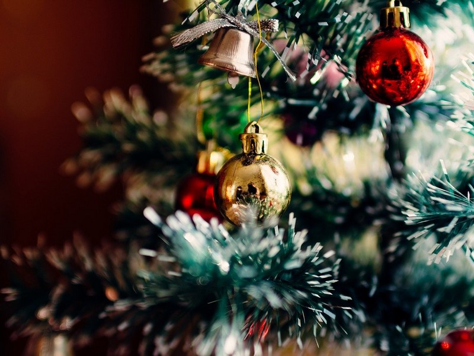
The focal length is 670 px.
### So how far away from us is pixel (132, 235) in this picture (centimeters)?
34.9

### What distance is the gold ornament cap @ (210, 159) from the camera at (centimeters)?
30.5

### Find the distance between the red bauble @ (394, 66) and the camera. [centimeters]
24.7

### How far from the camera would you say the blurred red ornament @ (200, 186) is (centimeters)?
29.7

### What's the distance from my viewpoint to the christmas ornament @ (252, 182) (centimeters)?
24.7

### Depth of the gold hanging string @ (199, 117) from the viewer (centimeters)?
31.6

